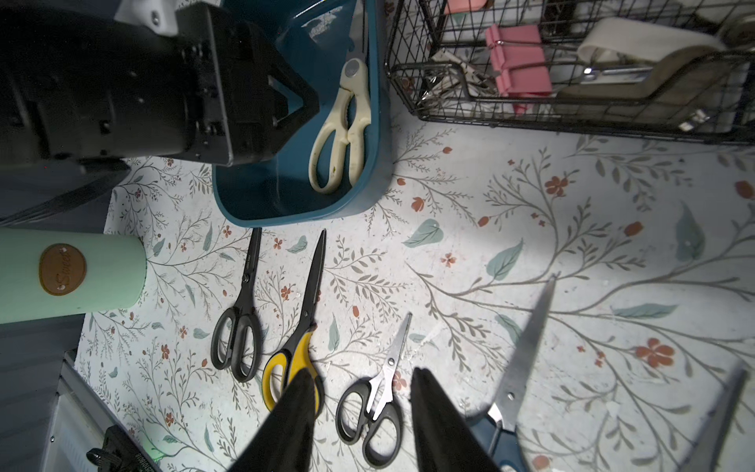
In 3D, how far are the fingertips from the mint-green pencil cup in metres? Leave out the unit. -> 0.421
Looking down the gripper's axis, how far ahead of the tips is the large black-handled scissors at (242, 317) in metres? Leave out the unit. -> 0.152
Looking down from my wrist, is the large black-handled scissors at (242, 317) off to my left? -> yes
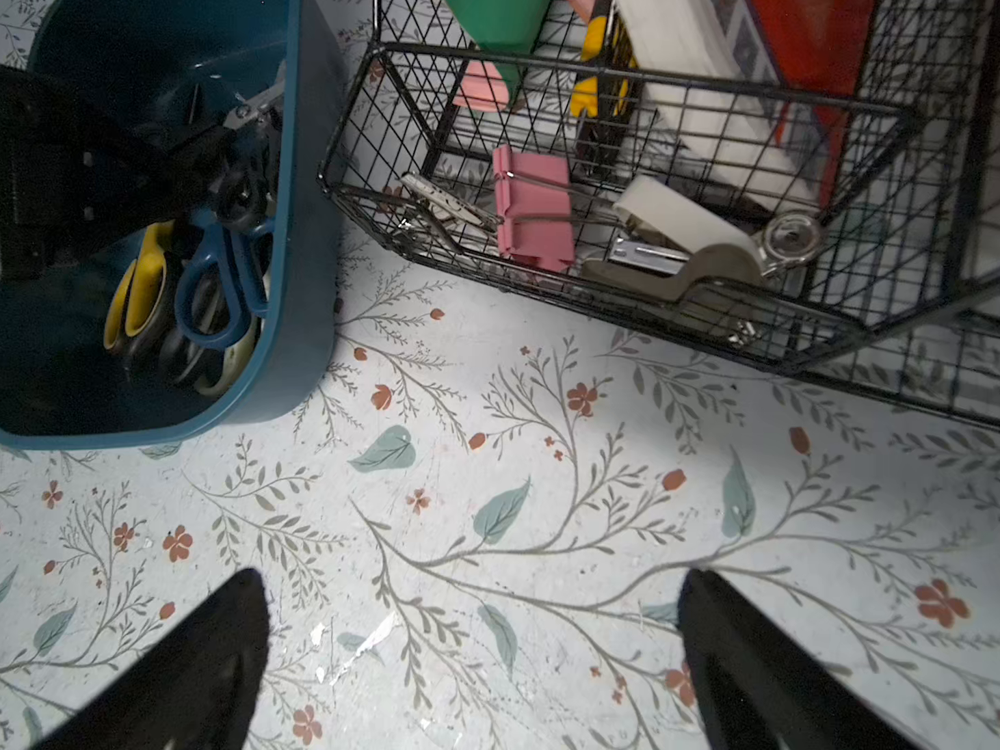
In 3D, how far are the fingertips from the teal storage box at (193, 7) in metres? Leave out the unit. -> 0.322
